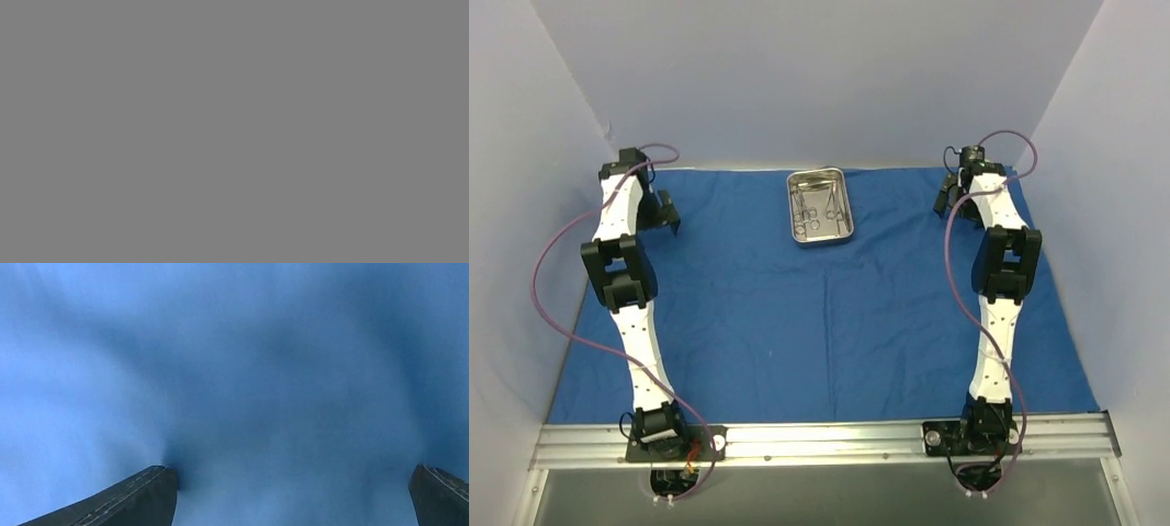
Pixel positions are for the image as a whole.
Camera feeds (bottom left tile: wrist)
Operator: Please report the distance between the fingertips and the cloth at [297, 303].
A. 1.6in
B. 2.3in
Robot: B.
